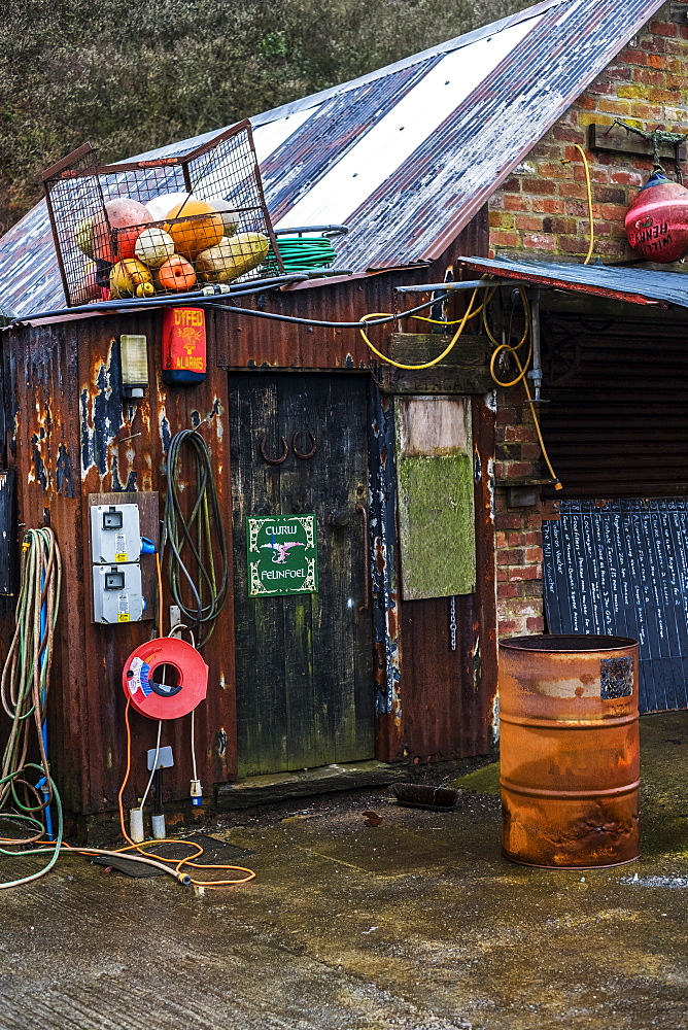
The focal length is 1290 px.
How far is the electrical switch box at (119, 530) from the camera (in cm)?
673.4
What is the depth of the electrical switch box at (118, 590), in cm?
673.8
